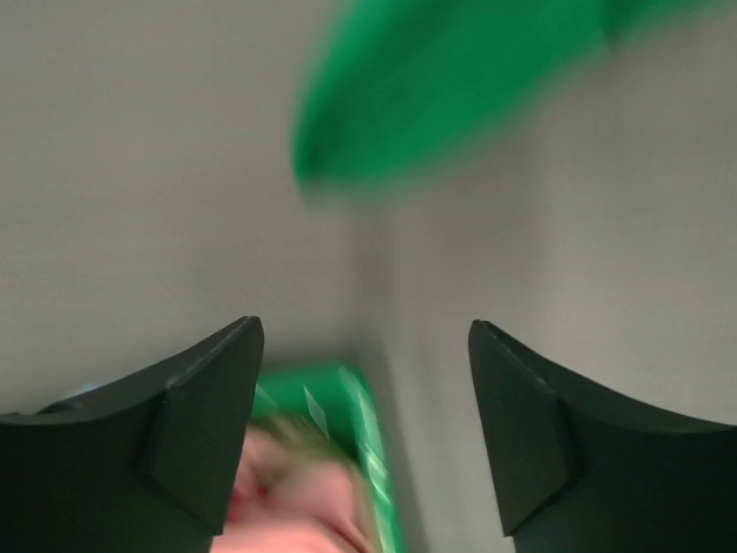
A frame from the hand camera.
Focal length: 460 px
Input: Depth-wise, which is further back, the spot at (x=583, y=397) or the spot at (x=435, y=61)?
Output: The spot at (x=435, y=61).
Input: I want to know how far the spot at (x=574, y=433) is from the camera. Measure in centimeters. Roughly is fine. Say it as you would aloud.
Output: Eight centimetres.
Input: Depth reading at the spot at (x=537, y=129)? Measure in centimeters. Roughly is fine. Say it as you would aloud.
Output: Twenty-nine centimetres.
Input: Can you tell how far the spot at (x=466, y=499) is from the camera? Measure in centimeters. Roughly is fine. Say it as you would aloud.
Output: Twenty-nine centimetres.
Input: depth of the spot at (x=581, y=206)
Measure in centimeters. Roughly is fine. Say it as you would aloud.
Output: Twenty-eight centimetres.
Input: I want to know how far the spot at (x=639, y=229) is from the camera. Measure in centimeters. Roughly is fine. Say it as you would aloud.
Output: Twenty-eight centimetres.
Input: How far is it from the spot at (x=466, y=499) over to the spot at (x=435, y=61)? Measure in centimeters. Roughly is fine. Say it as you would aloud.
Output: Twenty-eight centimetres.
